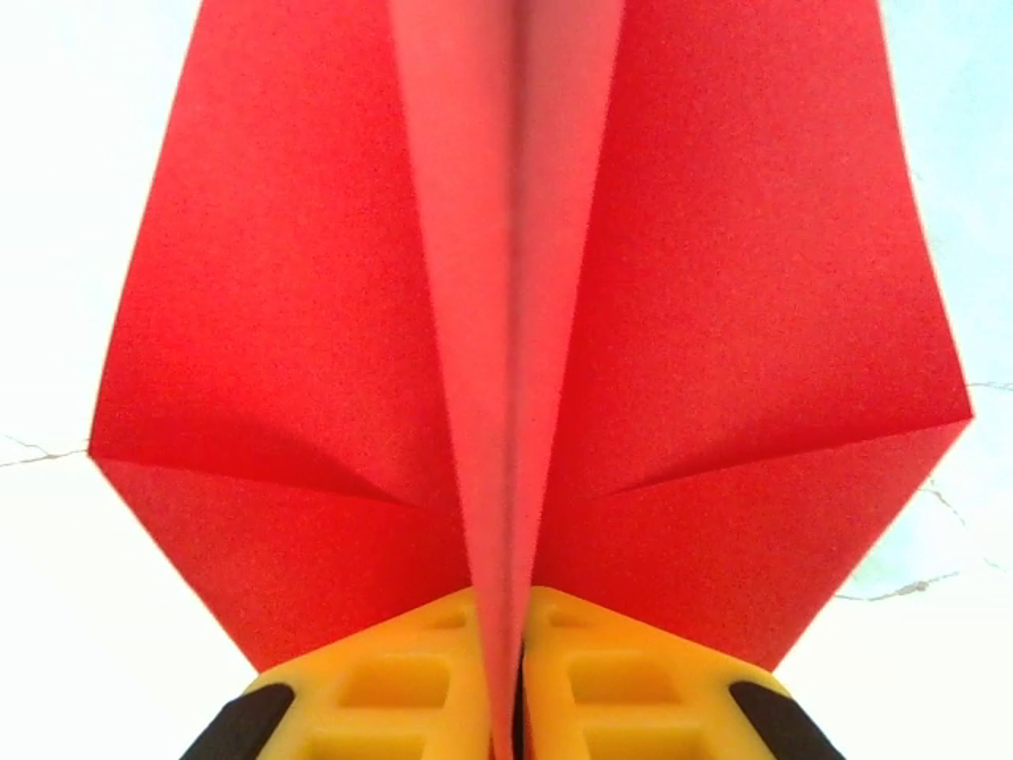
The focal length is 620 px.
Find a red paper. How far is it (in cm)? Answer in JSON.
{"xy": [402, 265], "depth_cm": 7.6}
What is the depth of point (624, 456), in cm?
7.8
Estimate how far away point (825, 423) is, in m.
0.079
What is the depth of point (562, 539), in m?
0.080
